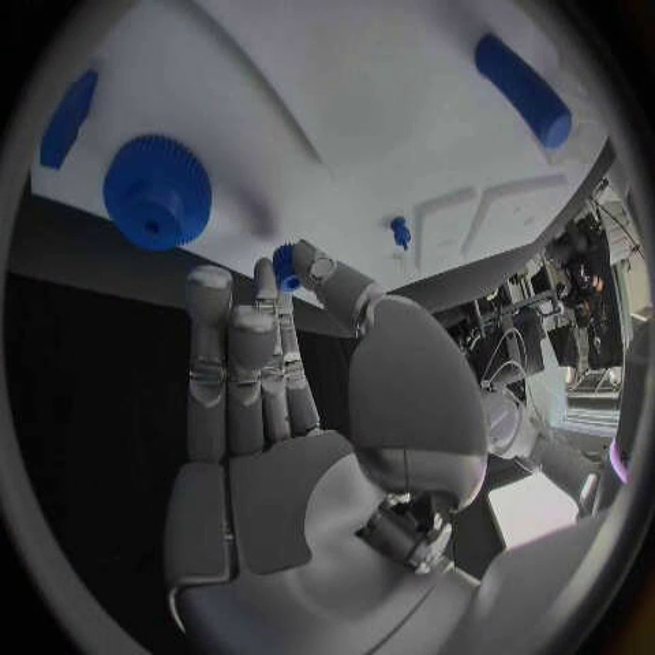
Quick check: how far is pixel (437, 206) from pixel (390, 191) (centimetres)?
roughly 4.3 centimetres
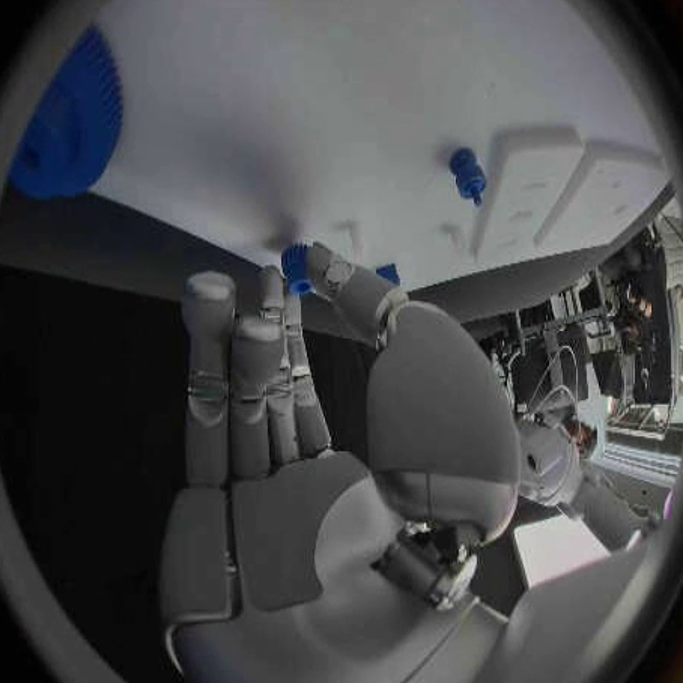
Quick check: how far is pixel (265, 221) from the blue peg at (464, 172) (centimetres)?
roughly 10.4 centimetres
